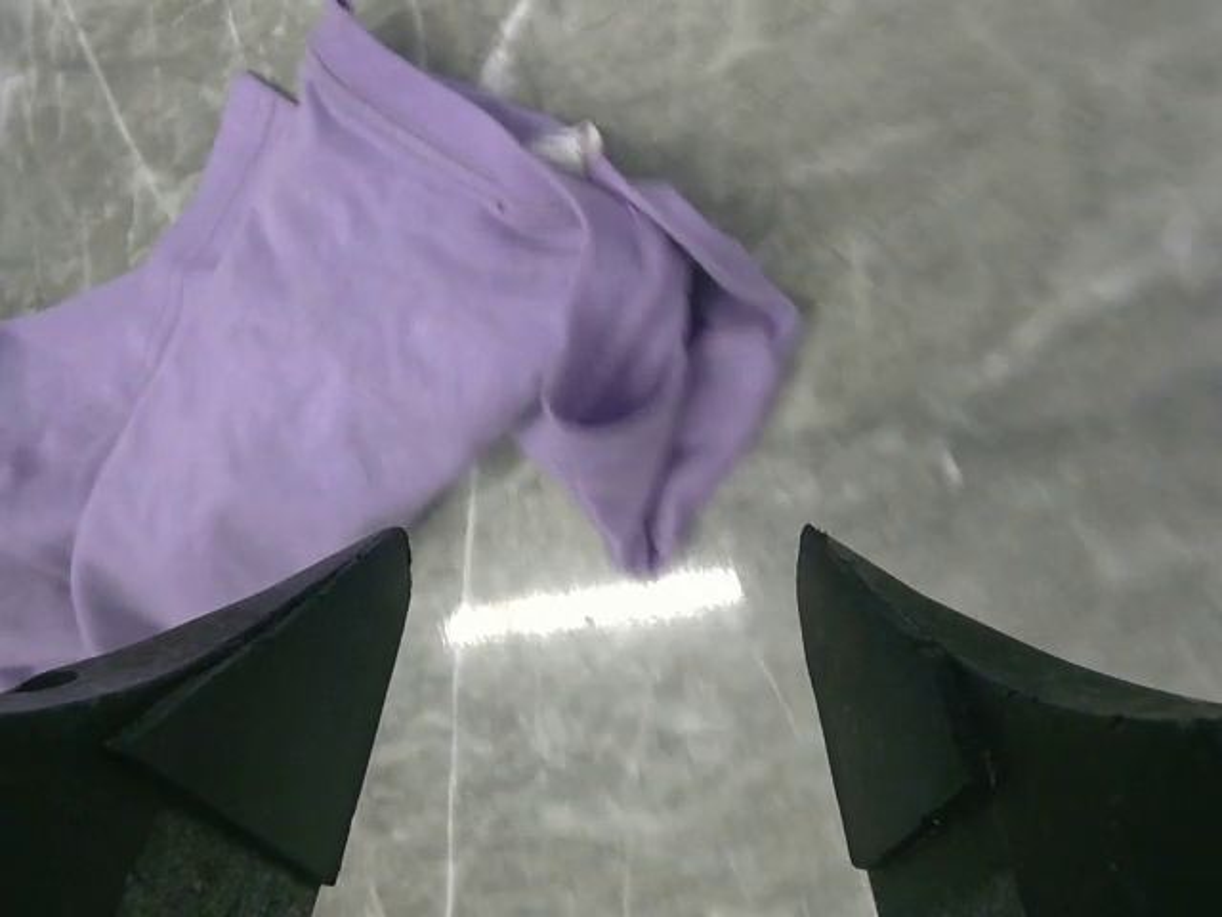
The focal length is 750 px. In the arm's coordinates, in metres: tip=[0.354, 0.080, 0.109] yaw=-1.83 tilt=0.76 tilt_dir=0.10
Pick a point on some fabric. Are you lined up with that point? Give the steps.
Fabric: pixel (379, 295)
Where the gripper would land if it went straight down: (712, 462)
Error right in the picture ~ -0.098 m
Error up in the picture ~ 0.054 m
Picture right, in the arm's axes = (cos(yaw), sin(yaw)) = (cos(-1.83), sin(-1.83)) = (-0.256, -0.967)
Picture up, in the arm's axes = (-sin(yaw), cos(yaw)) = (0.967, -0.256)
Move = error right * picture right + error up * picture up = -0.098 * (-0.256, -0.967) + 0.054 * (0.967, -0.256) = (0.077, 0.081) m
Target = tip + move = (0.354, 0.080) + (0.077, 0.081) = (0.431, 0.161) m
Distance to move = sqrt(0.077**2 + 0.081**2) = 0.112 m
Lined up (within 0.02 m)? 0.112 >= 0.02, so no
